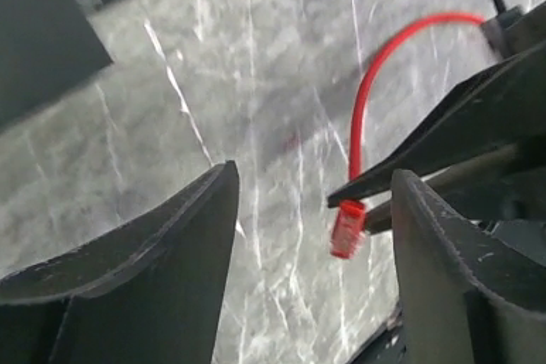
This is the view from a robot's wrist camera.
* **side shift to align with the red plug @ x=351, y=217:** 0.012 m right.
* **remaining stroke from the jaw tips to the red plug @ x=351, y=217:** 0.017 m.
